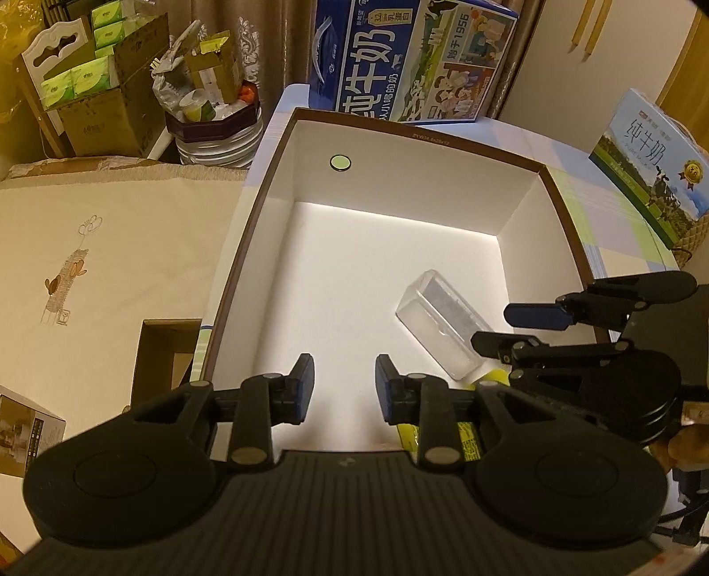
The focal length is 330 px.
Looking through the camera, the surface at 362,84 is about 37.0 centimeters away.
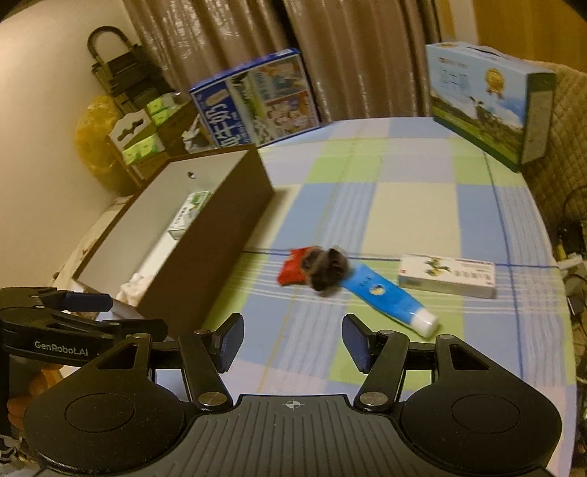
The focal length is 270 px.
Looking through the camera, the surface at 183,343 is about 8.4 centimeters away.
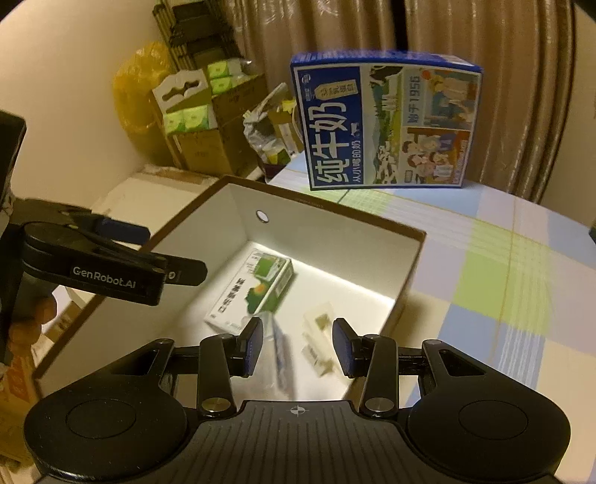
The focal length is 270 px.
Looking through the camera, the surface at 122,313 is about 26.0 centimeters away.
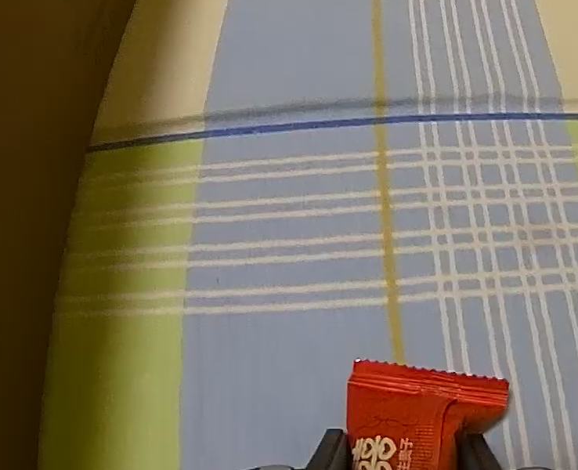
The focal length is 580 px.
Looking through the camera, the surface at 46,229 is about 19.7 centimeters away.
